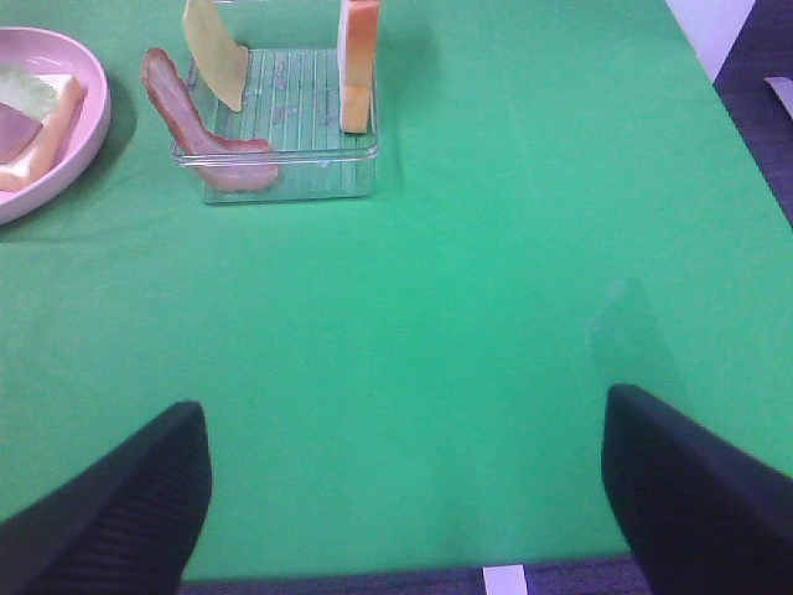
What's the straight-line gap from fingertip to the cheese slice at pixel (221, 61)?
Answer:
43.1 cm
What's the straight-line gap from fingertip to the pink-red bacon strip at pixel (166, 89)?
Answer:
33.8 cm
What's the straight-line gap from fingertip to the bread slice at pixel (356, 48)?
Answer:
33.9 cm
